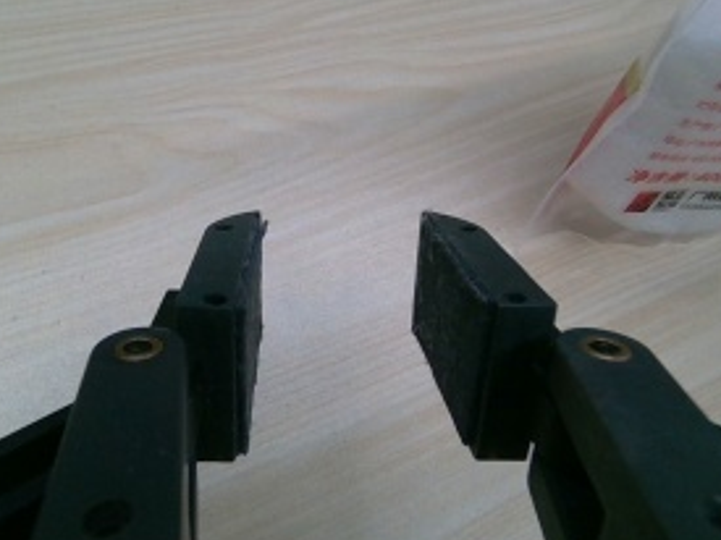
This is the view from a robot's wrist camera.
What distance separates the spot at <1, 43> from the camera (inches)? 7.4
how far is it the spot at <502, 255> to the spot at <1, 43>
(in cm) 19.3
